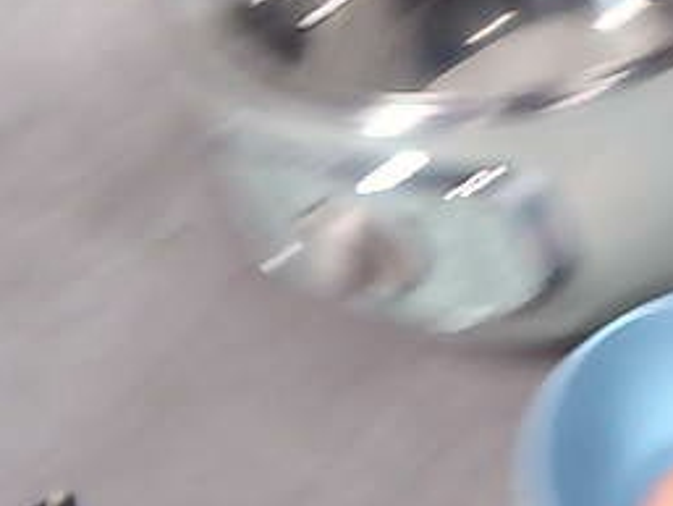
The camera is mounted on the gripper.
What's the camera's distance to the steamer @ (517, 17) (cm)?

51.3 centimetres.

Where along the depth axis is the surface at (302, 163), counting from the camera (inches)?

14.5 inches.

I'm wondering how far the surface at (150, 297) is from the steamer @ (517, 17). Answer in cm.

19.9 centimetres.

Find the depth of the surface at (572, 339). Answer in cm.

40.9 centimetres.

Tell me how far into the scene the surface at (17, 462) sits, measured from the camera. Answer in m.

0.478 metres.

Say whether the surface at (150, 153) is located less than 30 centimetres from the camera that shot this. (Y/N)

N.

